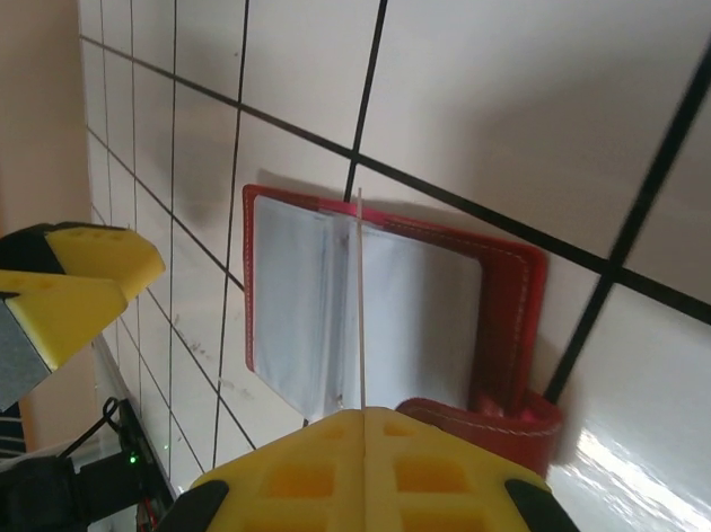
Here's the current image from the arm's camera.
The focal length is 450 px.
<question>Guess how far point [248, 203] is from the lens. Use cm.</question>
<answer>I'd estimate 21.8cm.</answer>
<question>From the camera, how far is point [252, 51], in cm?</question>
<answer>Its depth is about 21.9cm.</answer>
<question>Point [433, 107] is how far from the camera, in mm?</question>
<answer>Point [433, 107] sits about 140mm away.</answer>
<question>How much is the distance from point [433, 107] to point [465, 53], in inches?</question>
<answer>Around 0.7in.</answer>
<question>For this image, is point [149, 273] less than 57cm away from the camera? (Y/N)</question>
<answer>Y</answer>
